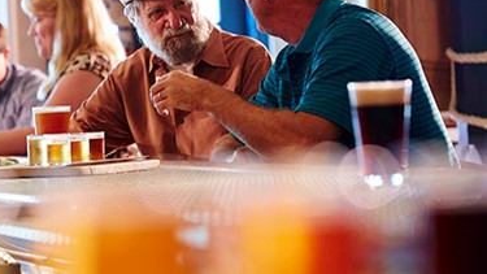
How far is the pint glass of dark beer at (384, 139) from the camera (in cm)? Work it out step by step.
Edge pixels: (379, 81), (384, 185)
Physical size ≈ 14.6 cm
Size in the image = √((384 − 379)² + (185 − 81)²) = 104 px
Focal length ≈ 1750 px
Distance from the camera = focal length × physical size ÷ size in the image = 1750 × 14.6 ÷ 104 = 245.7 cm
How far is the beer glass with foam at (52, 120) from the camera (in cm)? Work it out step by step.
Edge pixels: (32, 120), (70, 120)
Physical size ≈ 9.2 cm
Size in the image = 70 − 32 = 38 px
Distance from the camera = focal length × physical size ÷ size in the image = 1750 × 9.2 ÷ 38 = 423.7 cm
